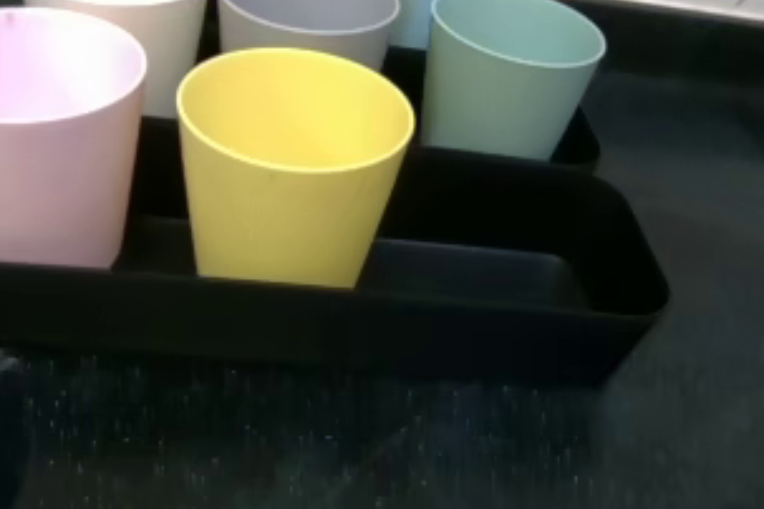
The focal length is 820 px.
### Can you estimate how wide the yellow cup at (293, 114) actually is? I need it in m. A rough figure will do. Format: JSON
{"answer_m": 0.06}

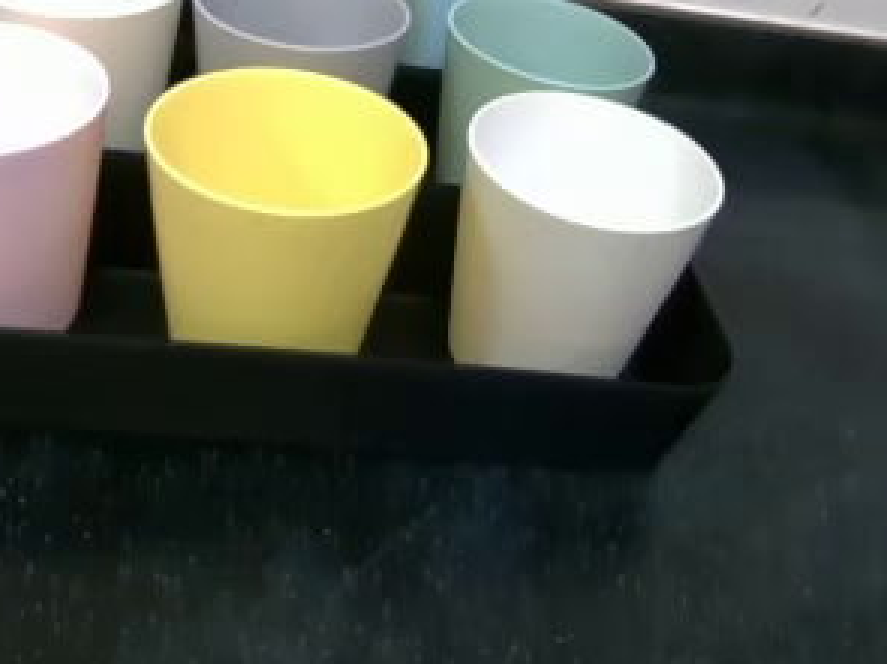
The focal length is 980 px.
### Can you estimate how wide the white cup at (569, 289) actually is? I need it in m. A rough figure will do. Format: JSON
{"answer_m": 0.07}

